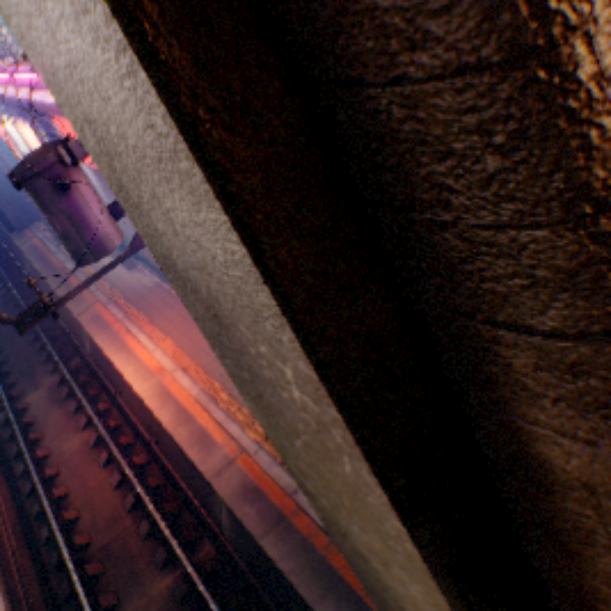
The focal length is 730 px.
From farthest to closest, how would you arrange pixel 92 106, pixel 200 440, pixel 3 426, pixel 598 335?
pixel 3 426 → pixel 200 440 → pixel 92 106 → pixel 598 335

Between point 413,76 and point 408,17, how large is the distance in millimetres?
152

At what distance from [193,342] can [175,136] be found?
16.2 meters

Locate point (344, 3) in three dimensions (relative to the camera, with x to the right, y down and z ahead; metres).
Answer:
(0.08, -0.72, 1.76)

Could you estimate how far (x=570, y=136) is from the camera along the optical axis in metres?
1.76

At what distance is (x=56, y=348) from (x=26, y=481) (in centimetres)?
593

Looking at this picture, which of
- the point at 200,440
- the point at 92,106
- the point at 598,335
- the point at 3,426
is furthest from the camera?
the point at 3,426

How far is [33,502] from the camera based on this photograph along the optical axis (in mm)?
17628

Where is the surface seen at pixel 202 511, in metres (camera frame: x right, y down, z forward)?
(-2.19, 4.08, 14.86)

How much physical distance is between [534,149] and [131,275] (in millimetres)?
21745

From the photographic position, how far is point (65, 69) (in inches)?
105

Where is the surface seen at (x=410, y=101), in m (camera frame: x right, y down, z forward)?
(0.24, -0.50, 1.85)

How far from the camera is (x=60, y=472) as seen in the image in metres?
18.1

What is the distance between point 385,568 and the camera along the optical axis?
13.0 ft

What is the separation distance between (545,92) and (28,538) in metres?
17.9

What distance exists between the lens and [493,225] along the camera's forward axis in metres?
1.98

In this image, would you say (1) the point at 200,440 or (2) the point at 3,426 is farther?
(2) the point at 3,426

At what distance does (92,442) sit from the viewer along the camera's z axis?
18468 mm

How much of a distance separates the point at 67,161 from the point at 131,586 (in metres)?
9.14

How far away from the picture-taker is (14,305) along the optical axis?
1103 inches

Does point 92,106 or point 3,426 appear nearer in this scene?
point 92,106

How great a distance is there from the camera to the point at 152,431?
57.9 ft
